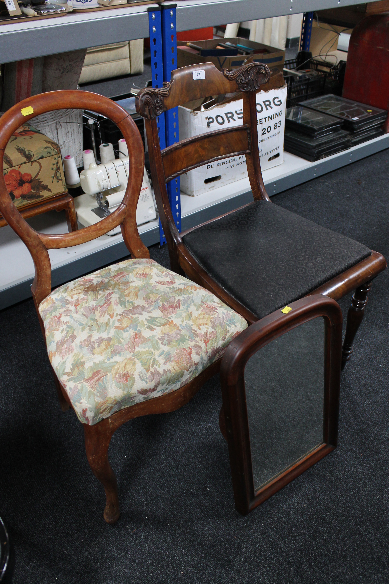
Looking at this photo, is the cardboard box with tools at pixel [231, 119] or the mirror glass at pixel [285, 399] farther from where the picture was taken? -> the cardboard box with tools
The wooden mirror frame at pixel [238, 399]: more than 3 metres from the lens or not? Return a boolean. -> false
What's the camera's distance to the black plastic crate at pixel [315, 82], in meters? -> approx. 3.42 metres
Would the surface at [314, 353] be farther from the viewpoint than the surface at [354, 375]? Return a boolean. -> false
distance from camera to the surface at [333, 314], in meters? -> approx. 1.65 metres
